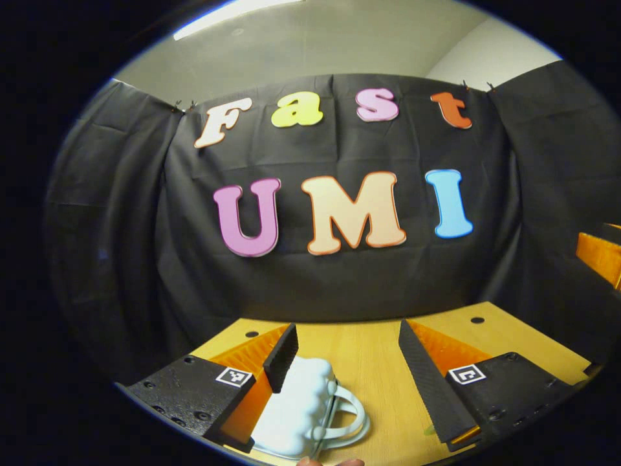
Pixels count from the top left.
How far from the camera would you say the wooden table near (x=374, y=362) is, in inches?
16.4 inches.

How far are the wooden table near (x=374, y=362) and the spot at pixel (x=441, y=378) from each other, in inches?
19.1 inches.

quick q: the spot at pixel (x=441, y=378) farther from cam than the spot at pixel (x=493, y=341)? Reply YES or NO.
NO.

Give the depth of the spot at pixel (x=348, y=243) relative to the camera. Answer in inches.
26.3 inches.

In this picture, how far from the camera is the spot at pixel (x=346, y=198), in inches?
26.4 inches.

Give me the direct distance from the spot at pixel (x=344, y=158) to the spot at pixel (x=493, y=341). Answer in inches.
32.4 inches.

Where along the depth axis is the spot at pixel (x=344, y=158), counting from the camera, in inches?
26.9 inches.

How far are the spot at pixel (x=346, y=198) and the spot at pixel (x=499, y=254) from each other, in inches?
26.4 inches.

